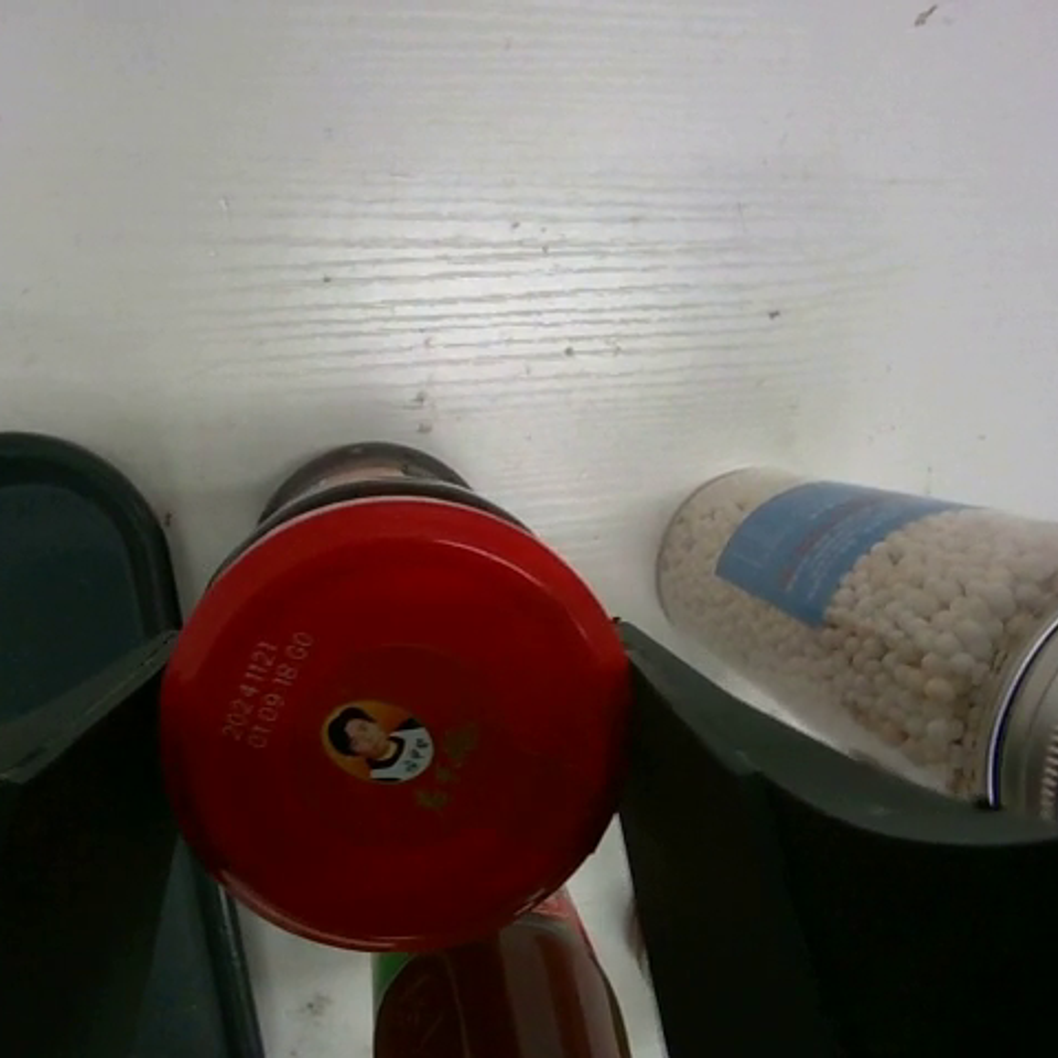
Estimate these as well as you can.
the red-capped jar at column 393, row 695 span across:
6.4 centimeters
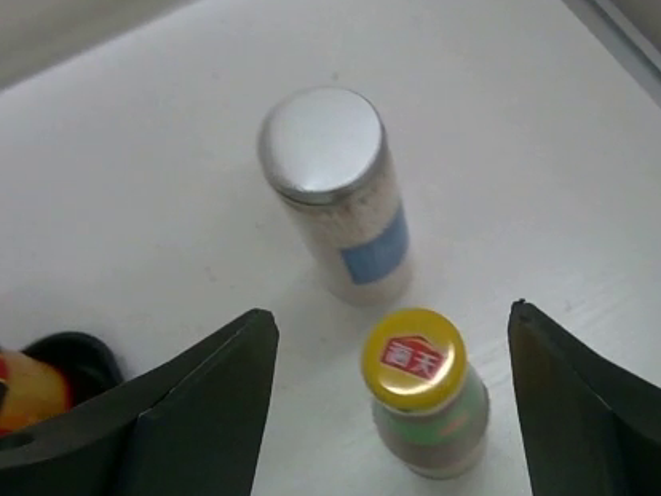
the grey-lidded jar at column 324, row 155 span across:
5.4 centimeters
